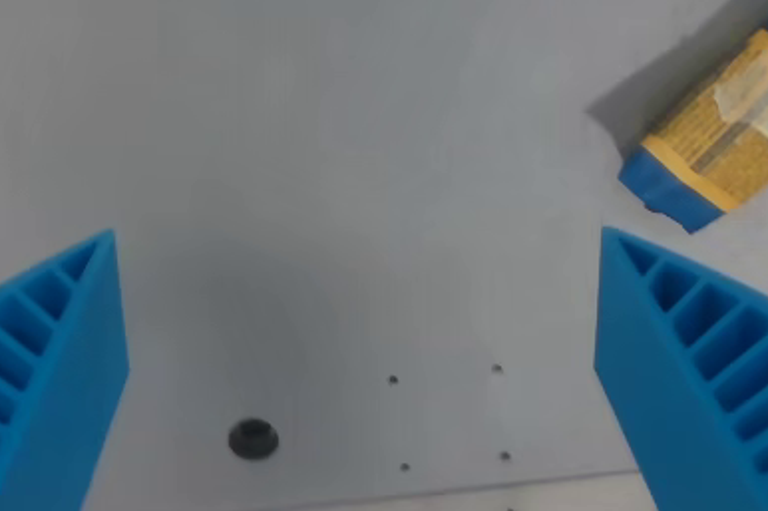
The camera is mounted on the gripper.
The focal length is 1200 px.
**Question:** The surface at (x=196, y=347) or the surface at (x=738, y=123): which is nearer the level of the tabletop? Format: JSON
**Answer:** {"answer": "surface at (x=196, y=347)"}

